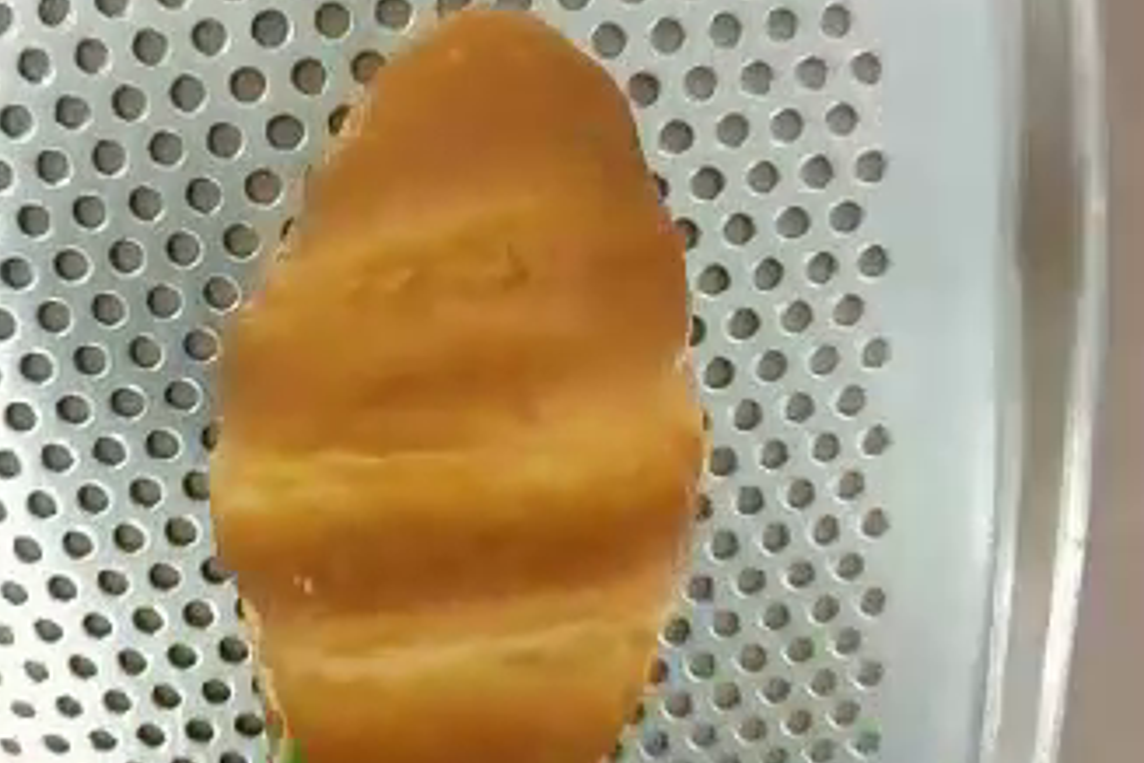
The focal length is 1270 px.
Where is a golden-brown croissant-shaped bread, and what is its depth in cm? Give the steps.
Location: (460, 442)
Endpoints: (216, 500), (665, 608)
Size in pixels = √((665 − 216)² + (608 − 500)²) = 462 px
True size ≈ 4.3 cm
Distance = focal length × true size ÷ size in pixels = 1270 × 4.3 ÷ 462 = 11.8 cm
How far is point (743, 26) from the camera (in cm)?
16.6
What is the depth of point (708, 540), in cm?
18.8
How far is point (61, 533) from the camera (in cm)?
18.5
